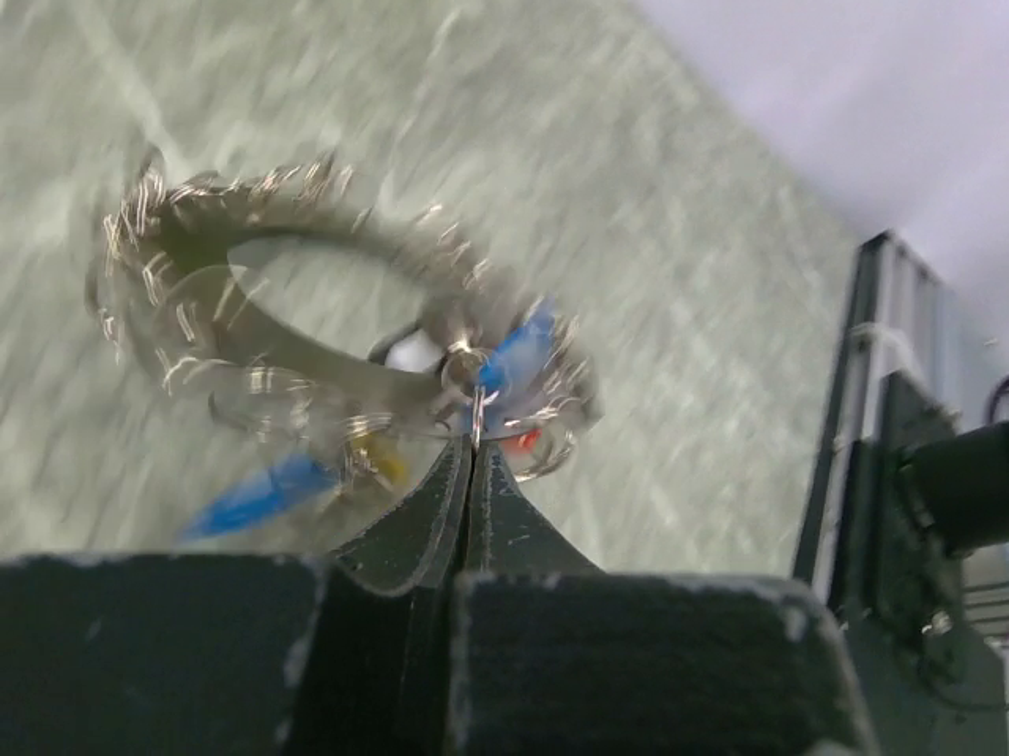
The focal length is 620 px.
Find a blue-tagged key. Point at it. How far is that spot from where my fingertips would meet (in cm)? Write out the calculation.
Where the fingertips would meet: at (477, 455), depth ~ 14.9 cm
Blue-tagged key: at (292, 481), depth ~ 19.2 cm
Forward = object depth - fingertip depth = 19.2 - 14.9 = 4.3 cm
Right of the fingertips ~ -6.0 cm
Down from the fingertips ~ 1.3 cm
Total distance = sqrt(forward**2 + right**2 + down**2) = sqrt(4.3**2 + (-6.0)**2 + 1.3**2) = 7.5 cm
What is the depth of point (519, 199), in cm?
31.2
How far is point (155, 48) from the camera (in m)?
0.237
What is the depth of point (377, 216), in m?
0.258
